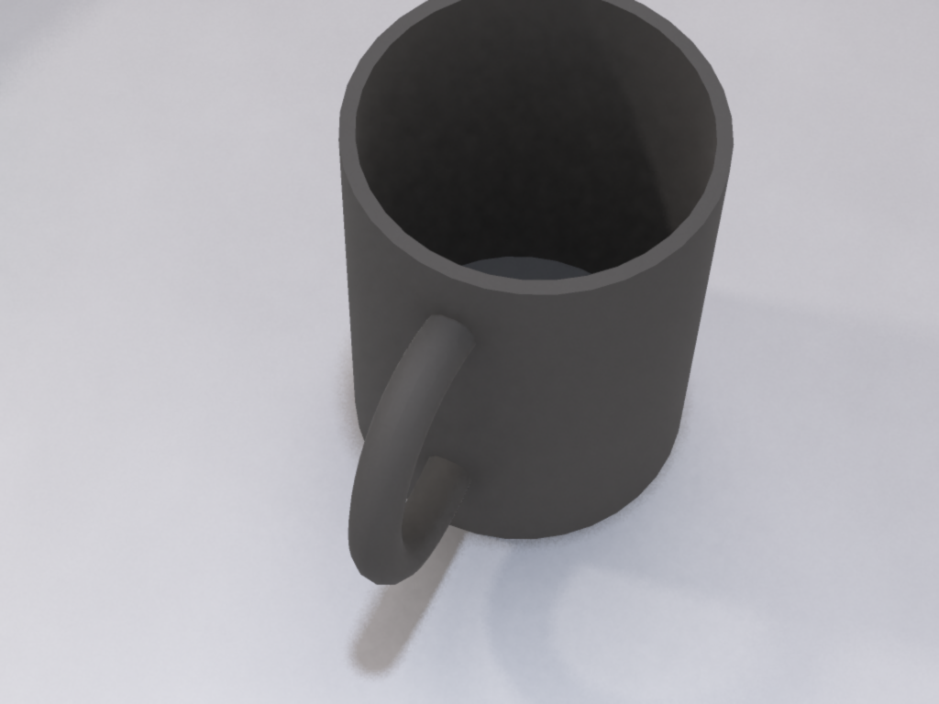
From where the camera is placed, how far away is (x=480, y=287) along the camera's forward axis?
38.0 cm

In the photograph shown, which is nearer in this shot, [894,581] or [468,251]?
[894,581]

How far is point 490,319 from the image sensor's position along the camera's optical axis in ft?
1.274

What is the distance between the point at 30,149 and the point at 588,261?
0.134 metres

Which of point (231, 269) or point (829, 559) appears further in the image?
point (231, 269)

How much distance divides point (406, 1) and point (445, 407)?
0.150 meters

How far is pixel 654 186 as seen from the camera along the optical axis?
1.468 feet

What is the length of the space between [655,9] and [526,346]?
0.549 feet

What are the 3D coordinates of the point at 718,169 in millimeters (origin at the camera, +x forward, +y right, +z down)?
(394, 45, -33)

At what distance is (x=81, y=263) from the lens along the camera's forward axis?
1.626ft

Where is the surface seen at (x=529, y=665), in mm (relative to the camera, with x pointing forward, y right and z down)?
(447, 12, 64)

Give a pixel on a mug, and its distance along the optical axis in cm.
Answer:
(522, 194), 47.3 cm

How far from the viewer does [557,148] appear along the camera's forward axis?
457 mm

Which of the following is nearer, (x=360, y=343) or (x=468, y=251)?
(x=360, y=343)

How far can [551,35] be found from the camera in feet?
1.398

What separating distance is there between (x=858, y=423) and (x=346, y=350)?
0.371 feet

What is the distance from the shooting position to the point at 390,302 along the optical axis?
15.88 inches

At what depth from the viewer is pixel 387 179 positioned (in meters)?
0.440
